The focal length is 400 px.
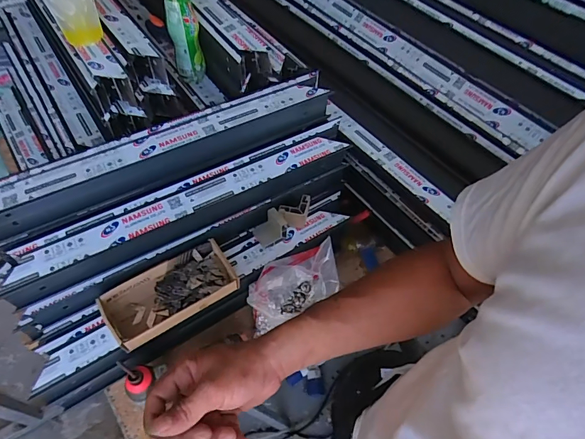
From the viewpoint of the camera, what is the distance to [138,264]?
0.618 meters

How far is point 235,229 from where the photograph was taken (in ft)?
2.267

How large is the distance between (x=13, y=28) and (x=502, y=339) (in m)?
1.032

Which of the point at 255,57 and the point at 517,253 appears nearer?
the point at 517,253

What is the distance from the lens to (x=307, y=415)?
4.027 ft

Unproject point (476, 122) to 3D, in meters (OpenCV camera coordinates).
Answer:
(0.346, -0.183, 0.756)

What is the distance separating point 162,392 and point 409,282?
10.47 inches

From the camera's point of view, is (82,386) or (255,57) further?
(255,57)

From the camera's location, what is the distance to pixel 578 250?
8.83 inches

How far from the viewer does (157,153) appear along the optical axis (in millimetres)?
598

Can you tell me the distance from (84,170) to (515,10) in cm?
82.6

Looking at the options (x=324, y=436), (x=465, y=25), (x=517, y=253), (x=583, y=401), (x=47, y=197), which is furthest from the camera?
(x=324, y=436)

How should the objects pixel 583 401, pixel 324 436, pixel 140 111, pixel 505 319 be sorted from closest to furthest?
1. pixel 583 401
2. pixel 505 319
3. pixel 140 111
4. pixel 324 436

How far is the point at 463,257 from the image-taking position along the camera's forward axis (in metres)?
0.382

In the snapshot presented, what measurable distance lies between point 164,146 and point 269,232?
0.230 meters

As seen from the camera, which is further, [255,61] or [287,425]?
[287,425]

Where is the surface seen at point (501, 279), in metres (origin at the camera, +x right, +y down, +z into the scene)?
(0.141, 0.041, 0.272)

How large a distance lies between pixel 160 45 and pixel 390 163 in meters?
0.525

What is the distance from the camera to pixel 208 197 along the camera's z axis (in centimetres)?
62.4

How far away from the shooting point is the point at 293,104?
670 mm

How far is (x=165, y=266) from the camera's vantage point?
64.6cm

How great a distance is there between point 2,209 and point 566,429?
24.71 inches

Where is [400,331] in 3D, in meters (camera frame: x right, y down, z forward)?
(0.116, 0.120, 0.430)
